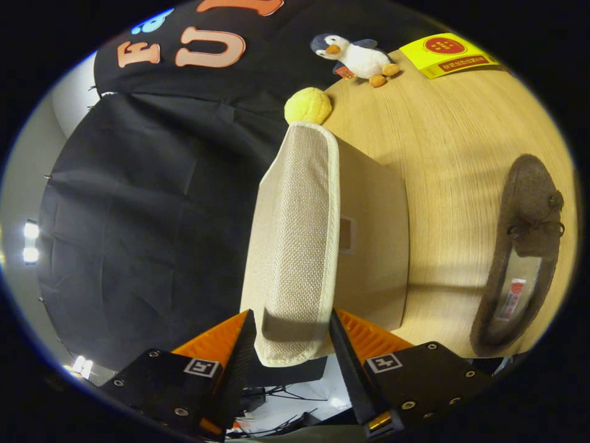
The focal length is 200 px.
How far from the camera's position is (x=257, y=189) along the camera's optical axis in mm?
1097

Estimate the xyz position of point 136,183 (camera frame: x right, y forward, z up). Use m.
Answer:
(-0.796, 0.773, 0.232)

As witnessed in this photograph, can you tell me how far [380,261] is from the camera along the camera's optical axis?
19.6 centimetres

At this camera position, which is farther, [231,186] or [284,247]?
[231,186]

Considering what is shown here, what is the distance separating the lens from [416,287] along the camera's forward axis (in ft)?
0.736

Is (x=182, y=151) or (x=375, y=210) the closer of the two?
(x=375, y=210)

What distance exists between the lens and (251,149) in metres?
1.073

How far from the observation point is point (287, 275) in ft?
0.410

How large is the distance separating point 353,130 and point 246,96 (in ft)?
2.780

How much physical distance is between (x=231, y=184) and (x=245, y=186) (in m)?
0.080

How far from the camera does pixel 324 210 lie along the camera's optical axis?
0.142 meters

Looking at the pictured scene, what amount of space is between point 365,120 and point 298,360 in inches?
19.22

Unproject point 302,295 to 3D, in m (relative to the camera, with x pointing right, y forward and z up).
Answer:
(0.005, 0.124, -0.056)

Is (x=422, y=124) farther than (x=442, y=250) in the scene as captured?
Yes

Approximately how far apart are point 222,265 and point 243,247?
153 millimetres

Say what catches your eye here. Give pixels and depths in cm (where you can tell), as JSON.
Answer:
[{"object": "yellow card", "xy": [444, 54]}, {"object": "wooden table", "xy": [442, 141], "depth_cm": 22.2}, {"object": "dark brown loafer", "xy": [522, 252]}, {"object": "yellow ball-like toy", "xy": [308, 105], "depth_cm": 49.7}, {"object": "plush penguin", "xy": [356, 56]}]

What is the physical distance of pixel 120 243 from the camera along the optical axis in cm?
70.2

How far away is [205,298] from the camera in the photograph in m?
0.864
